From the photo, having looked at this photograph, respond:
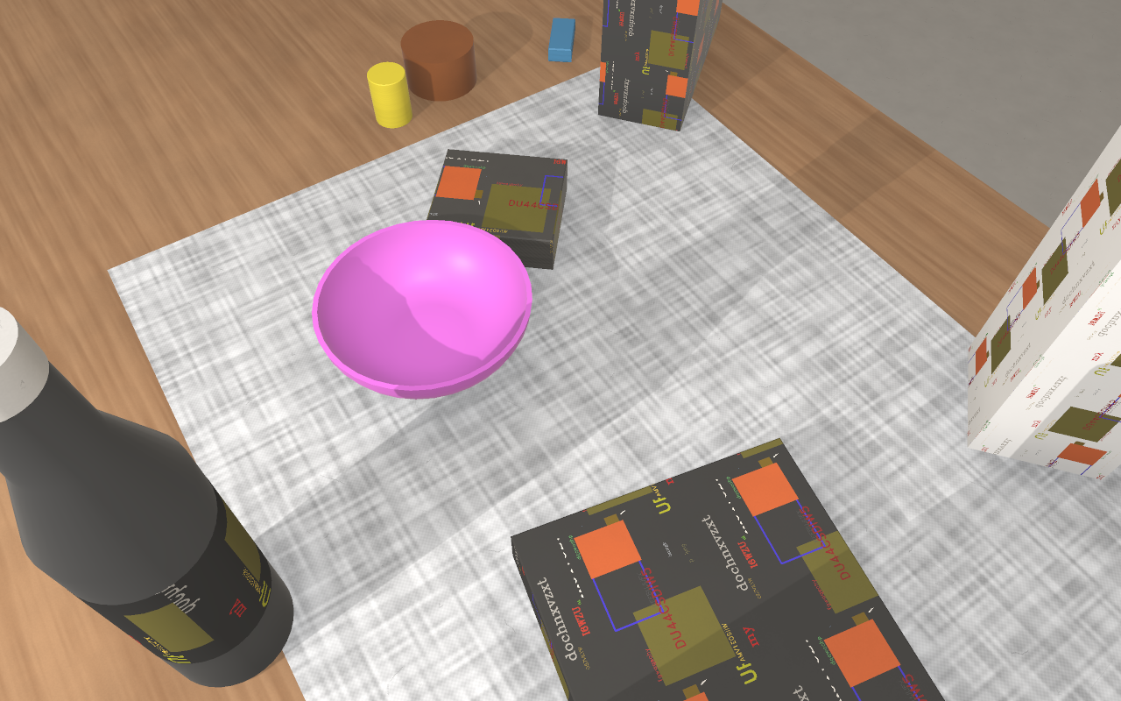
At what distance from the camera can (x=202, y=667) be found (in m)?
0.37

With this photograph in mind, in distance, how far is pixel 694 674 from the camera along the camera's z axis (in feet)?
1.22

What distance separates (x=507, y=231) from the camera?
0.53 m

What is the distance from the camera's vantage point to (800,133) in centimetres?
62.8

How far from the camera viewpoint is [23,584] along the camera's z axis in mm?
424

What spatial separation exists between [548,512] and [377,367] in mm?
135

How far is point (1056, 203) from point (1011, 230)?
147.5 cm

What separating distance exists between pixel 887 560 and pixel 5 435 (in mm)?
388

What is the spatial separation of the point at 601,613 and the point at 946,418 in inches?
9.38

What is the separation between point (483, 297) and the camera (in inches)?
20.49

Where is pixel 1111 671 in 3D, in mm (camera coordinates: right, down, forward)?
(263, 153, 398)

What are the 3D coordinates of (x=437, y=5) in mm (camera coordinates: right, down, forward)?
(-107, -299, 724)

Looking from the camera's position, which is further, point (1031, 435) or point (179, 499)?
point (1031, 435)

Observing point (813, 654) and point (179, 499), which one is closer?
point (179, 499)

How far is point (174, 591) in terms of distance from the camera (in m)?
0.31

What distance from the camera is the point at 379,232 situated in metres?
0.51

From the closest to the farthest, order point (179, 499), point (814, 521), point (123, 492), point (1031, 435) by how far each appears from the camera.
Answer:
point (123, 492) → point (179, 499) → point (814, 521) → point (1031, 435)

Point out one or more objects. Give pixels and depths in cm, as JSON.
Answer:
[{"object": "box", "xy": [505, 200], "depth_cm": 54.3}, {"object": "cylinder", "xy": [439, 60], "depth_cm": 62.3}]
